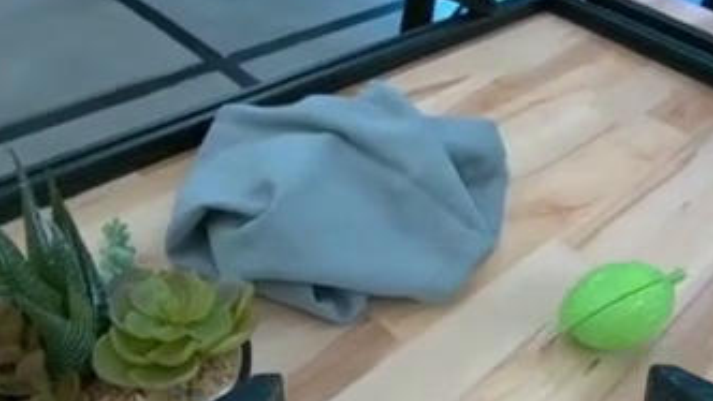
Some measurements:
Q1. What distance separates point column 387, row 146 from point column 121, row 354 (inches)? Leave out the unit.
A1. 8.5

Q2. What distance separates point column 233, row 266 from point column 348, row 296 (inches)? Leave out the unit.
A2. 2.6

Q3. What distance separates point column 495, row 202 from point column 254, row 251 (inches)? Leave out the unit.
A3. 7.4

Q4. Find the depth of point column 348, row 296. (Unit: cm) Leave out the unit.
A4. 39.5

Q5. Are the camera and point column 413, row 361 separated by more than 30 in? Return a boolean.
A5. False

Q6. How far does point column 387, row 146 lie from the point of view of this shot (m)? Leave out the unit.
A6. 0.436

